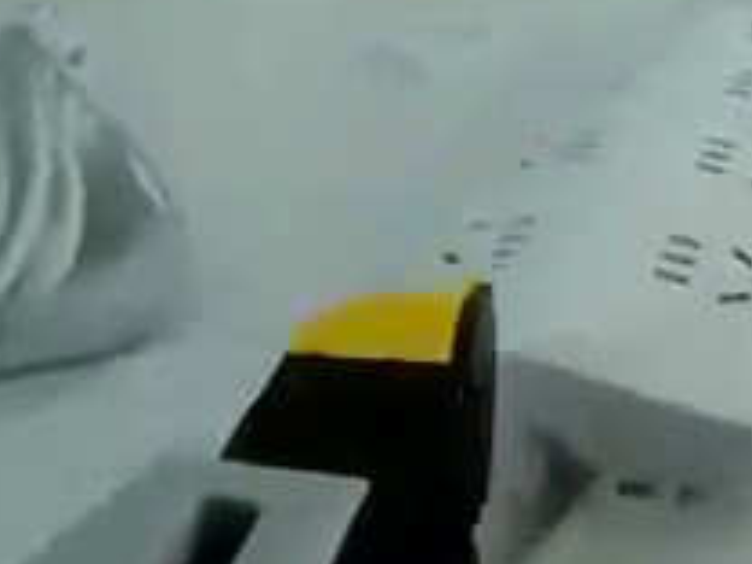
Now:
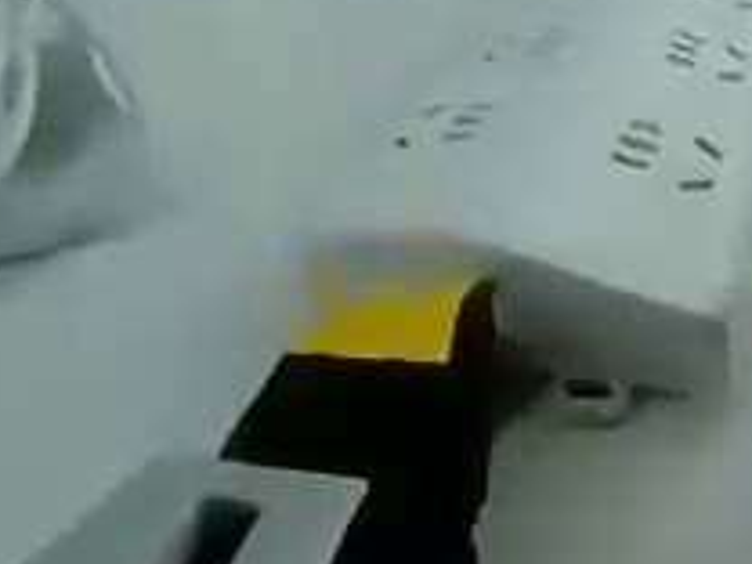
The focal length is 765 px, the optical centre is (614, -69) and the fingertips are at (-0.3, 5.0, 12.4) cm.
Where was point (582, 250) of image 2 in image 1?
[625, 357]
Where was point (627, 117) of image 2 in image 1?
[663, 224]
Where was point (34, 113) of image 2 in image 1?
[82, 224]
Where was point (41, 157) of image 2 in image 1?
[90, 260]
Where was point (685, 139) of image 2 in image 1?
[722, 249]
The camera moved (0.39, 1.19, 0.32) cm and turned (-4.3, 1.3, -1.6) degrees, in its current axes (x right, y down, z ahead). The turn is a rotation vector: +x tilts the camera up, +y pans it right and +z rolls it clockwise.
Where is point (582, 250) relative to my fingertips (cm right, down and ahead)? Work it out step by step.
In image 1: (625, 357)
Lens distortion: too large to triangulate
Estimated depth ≈ 12.2 cm
Right of the camera ≈ -0.5 cm
Down from the camera ≈ 5.4 cm
Offset = (right, down, depth) - fingertips = (-0.5, 5.4, 12.2) - (-0.3, 5.0, 12.4) = (-0.2, 0.4, -0.2) cm
Between the fingers? yes
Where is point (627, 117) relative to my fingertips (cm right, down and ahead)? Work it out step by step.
In image 1: (663, 224)
Lens distortion: too large to triangulate
Estimated depth ≈ 15.8 cm
Right of the camera = (x - centre x) × depth / focal length = (627 - 614) × 15.8 / 765 = 0.3 cm
Down from the camera = (y - centre y) × depth / focal length = (117 - (-69)) × 15.8 / 765 = 3.8 cm
Offset = (right, down, depth) - fingertips = (0.3, 3.8, 15.8) - (-0.3, 5.0, 12.4) = (0.6, -1.2, 3.4) cm
Between the fingers? no
